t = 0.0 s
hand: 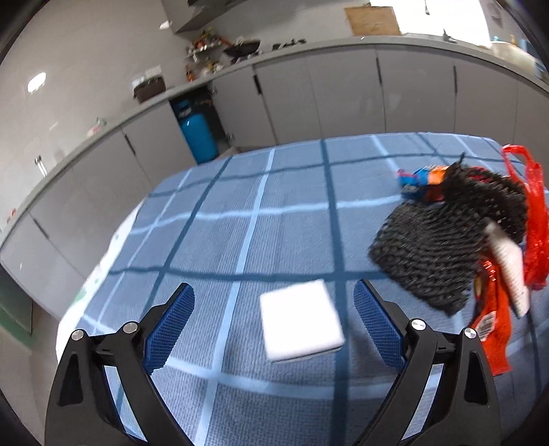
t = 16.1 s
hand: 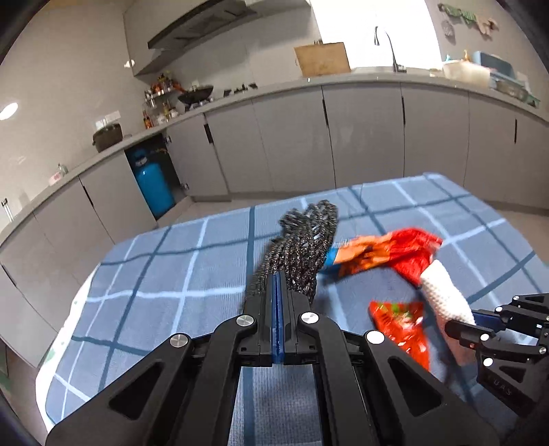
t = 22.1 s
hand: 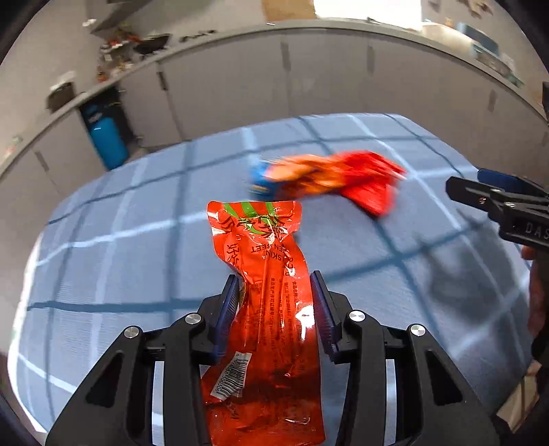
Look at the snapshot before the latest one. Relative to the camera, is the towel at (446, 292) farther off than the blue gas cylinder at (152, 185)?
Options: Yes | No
No
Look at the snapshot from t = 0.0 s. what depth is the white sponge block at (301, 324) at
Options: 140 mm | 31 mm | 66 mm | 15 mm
140 mm
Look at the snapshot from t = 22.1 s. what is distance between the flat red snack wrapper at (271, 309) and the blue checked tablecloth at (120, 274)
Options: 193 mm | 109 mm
193 mm
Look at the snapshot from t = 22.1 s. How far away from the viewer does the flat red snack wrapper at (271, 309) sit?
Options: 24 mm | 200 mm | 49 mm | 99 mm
99 mm
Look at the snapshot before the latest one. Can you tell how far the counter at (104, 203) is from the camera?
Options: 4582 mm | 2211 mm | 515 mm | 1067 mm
1067 mm
